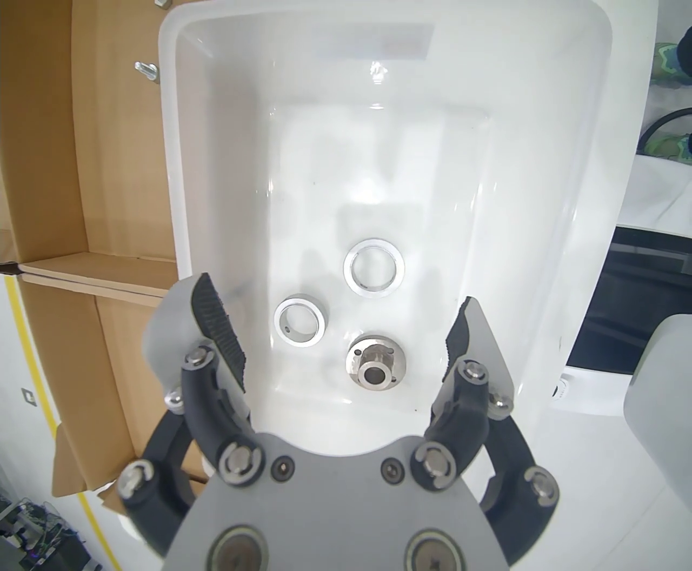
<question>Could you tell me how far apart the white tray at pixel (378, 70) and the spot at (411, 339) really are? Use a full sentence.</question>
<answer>Measured point to point, the white tray at pixel (378, 70) and the spot at (411, 339) are 8 in apart.</answer>
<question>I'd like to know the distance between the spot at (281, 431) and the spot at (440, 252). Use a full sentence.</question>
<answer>distance from the spot at (281, 431) to the spot at (440, 252) is roughly 9 in</answer>
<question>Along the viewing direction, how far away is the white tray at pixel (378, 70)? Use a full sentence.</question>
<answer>Seen from the camera, the white tray at pixel (378, 70) lies at a depth of 6 in.</answer>
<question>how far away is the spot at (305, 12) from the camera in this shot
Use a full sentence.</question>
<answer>From the lens, the spot at (305, 12) is about 4 in away.</answer>
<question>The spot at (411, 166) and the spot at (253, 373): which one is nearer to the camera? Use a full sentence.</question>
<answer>Comparing how far the spot at (411, 166) and the spot at (253, 373) are from the camera, the nearer is the spot at (411, 166).</answer>
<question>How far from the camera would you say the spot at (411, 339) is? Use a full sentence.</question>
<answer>The spot at (411, 339) has a depth from the camera of 9 in.</answer>
